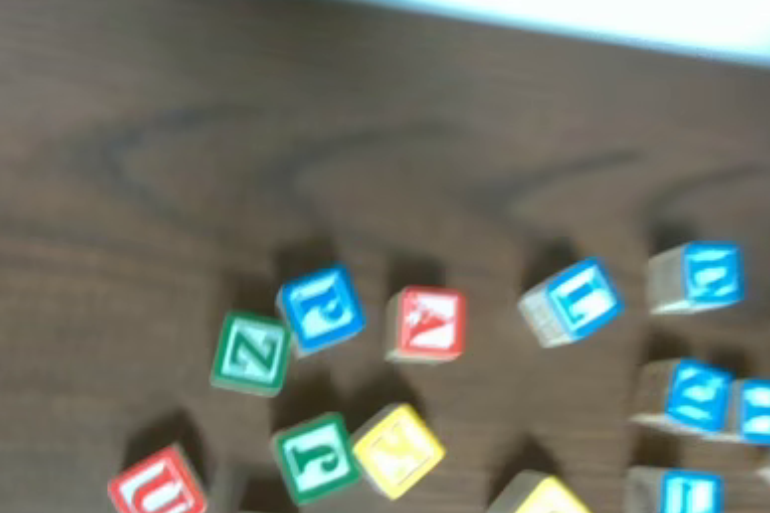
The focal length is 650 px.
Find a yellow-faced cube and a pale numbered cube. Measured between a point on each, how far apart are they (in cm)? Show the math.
Yellow-faced cube: at (398, 450), depth ≈ 28.5 cm
Pale numbered cube: at (536, 512), depth ≈ 29.4 cm
Gap across the image ≈ 7.0 cm
Depth gap = 29.4 - 28.5 = 0.9 cm
Total distance = √(gap across the image² + depth gap²) = √(7.0² + 0.9²) = 7.1 cm
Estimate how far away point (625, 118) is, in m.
0.362
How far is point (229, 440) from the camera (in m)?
0.300
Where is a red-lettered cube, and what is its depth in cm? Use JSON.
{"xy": [156, 490], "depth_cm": 26.3}
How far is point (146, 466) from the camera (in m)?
0.264
